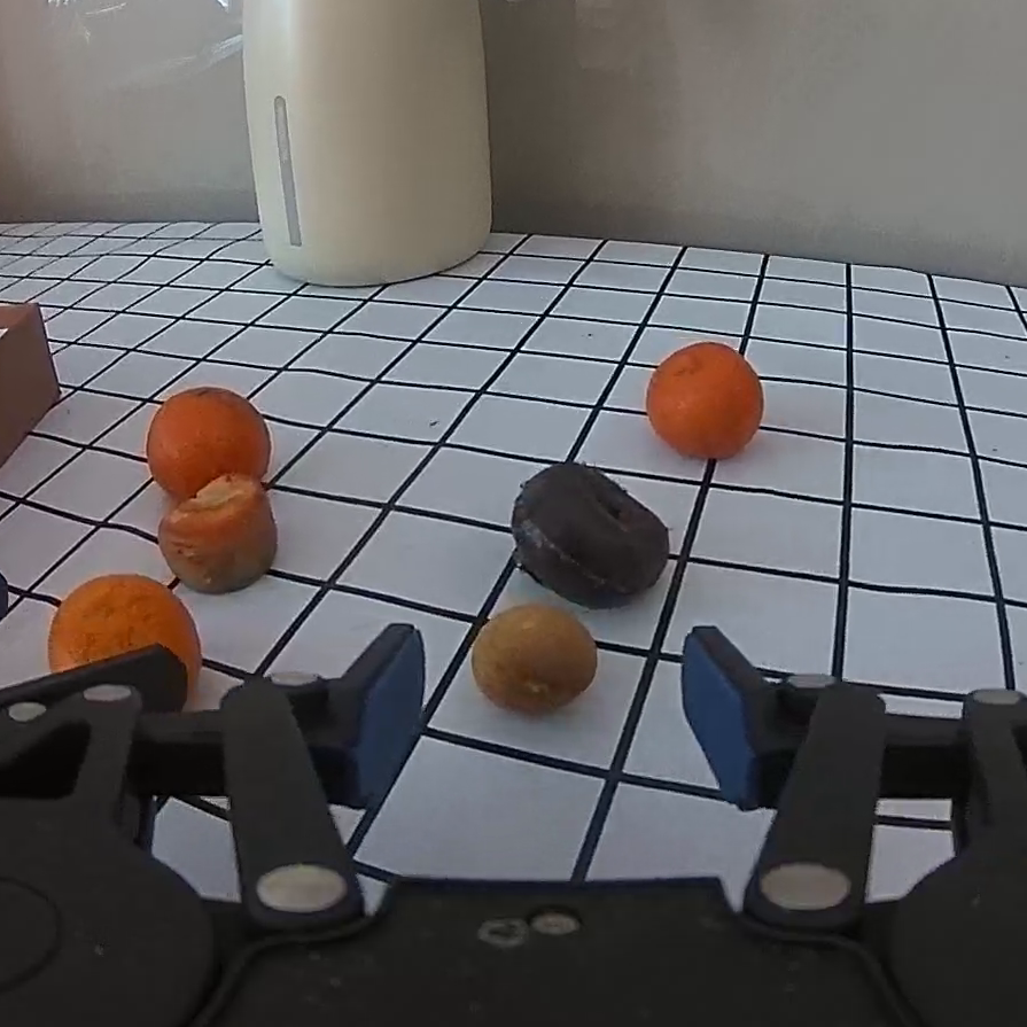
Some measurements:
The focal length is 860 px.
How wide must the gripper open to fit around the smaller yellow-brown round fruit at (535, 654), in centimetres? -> 2.9
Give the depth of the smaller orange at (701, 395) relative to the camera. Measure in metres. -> 0.274
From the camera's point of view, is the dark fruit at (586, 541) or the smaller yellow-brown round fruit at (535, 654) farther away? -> dark fruit
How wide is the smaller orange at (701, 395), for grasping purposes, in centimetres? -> 3.9
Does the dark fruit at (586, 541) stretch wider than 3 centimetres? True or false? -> True
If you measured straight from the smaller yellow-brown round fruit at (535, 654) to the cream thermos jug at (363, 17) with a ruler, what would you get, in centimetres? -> 32.7
